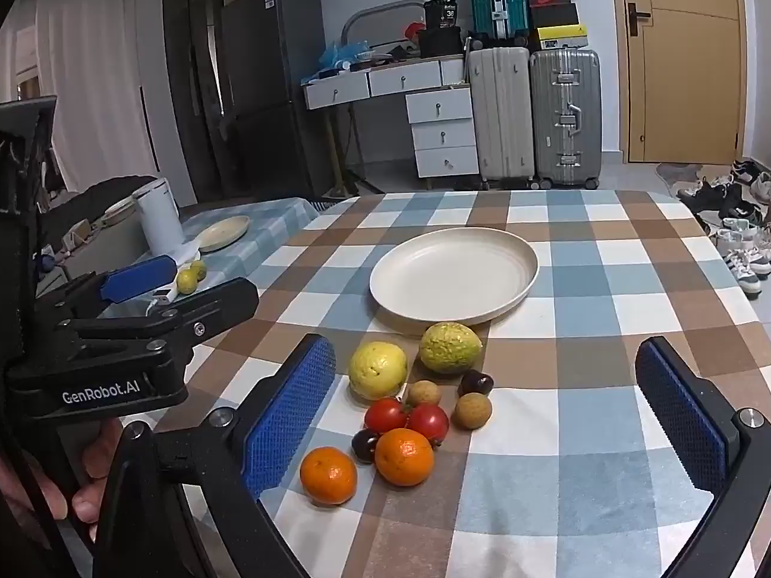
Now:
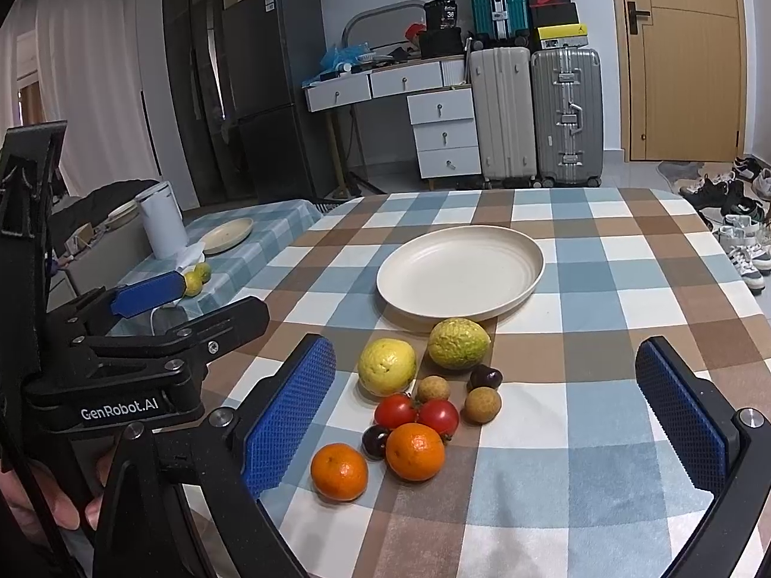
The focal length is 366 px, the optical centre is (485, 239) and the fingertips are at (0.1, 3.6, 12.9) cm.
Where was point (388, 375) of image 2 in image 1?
[378, 378]
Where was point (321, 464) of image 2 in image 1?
[310, 467]
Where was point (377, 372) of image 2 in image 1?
[368, 376]
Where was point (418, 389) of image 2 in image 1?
[409, 393]
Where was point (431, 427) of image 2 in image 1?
[421, 432]
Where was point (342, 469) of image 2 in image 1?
[331, 473]
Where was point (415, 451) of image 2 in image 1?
[404, 456]
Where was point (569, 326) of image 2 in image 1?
[562, 331]
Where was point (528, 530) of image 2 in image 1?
[515, 538]
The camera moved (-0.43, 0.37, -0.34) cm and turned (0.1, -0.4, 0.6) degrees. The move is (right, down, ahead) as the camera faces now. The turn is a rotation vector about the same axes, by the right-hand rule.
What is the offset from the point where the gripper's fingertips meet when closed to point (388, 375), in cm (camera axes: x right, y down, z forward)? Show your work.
Same point in image 1: (378, 378)
Lens distortion: small
Corrected for the turn = (378, 378) rotated by (-0.1, 0.4, -0.6) degrees = (382, 380)
Parallax in x = 382 - 388 = -6 px, too small to triangulate
Estimated depth ≈ 26.6 cm
Right of the camera ≈ -7.6 cm
Down from the camera ≈ 10.7 cm
Offset = (right, down, depth) - fingertips = (-7.6, 10.7, 26.6) - (0.1, 3.6, 12.9) = (-7.7, 7.1, 13.7) cm
Would closing now pinch that exact spot? no
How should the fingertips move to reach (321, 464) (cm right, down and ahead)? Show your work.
Same point in image 1: (310, 467)
Lens distortion: too large to triangulate
Estimated depth ≈ 19.1 cm
Right of the camera ≈ -10.9 cm
Down from the camera ≈ 15.0 cm
Offset = (right, down, depth) - fingertips = (-10.9, 15.0, 19.1) - (0.1, 3.6, 12.9) = (-11.0, 11.4, 6.2) cm
Would closing now pinch that exact spot? no
